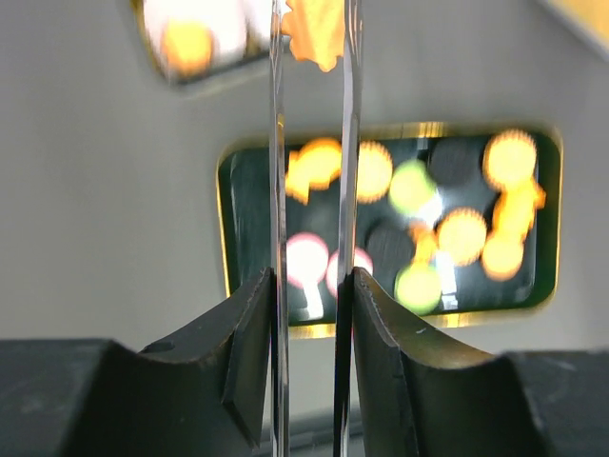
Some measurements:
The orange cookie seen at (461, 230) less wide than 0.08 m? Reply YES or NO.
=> YES
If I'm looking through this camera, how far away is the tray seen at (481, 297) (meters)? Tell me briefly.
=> Roughly 0.374 m.
